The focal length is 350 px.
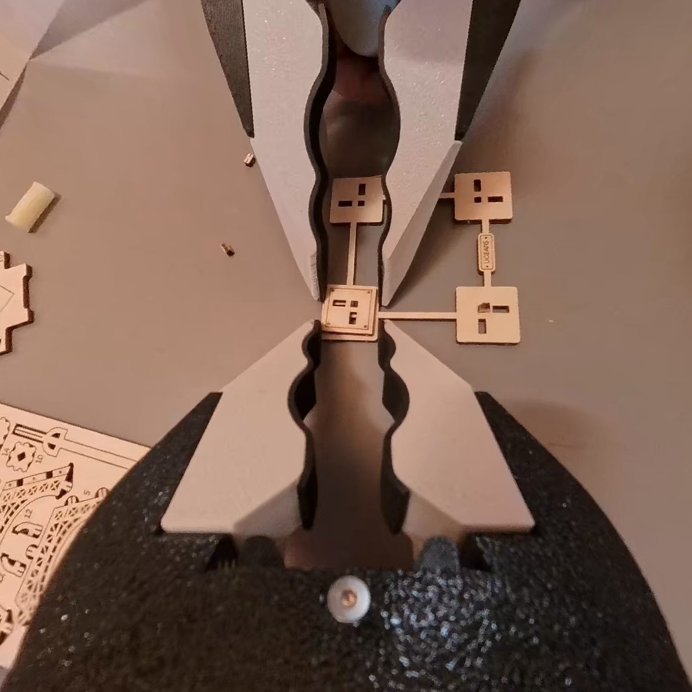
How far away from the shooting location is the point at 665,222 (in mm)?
154

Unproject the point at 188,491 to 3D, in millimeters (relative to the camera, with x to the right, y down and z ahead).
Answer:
(-31, 29, 68)

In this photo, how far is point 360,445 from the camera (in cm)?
14.1

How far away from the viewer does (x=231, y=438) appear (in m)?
0.081

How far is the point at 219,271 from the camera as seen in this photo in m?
0.174

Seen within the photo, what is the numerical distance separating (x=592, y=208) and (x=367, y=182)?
105 mm

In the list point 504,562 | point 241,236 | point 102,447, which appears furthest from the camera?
point 241,236

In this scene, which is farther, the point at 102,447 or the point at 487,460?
the point at 102,447

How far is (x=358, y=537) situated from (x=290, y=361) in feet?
0.252

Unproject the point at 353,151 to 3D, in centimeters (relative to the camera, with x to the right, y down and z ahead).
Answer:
(0.4, -10.1, 18.5)

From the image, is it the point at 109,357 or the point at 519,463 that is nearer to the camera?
the point at 519,463

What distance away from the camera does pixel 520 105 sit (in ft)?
0.595

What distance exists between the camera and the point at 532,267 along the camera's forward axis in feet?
0.510

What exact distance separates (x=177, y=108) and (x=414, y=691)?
0.874 feet

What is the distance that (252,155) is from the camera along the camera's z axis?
0.188 metres

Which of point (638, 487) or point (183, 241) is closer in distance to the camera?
point (638, 487)

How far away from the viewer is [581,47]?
18.8 cm

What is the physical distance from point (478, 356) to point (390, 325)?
0.148ft

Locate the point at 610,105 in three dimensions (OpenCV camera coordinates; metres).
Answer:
(0.131, -0.118, 0.175)

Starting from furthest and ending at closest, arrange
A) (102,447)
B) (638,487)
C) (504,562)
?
(102,447) > (638,487) > (504,562)

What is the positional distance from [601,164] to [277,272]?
0.162 meters

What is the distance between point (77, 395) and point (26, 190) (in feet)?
0.425

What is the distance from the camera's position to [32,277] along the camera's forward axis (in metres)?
0.185
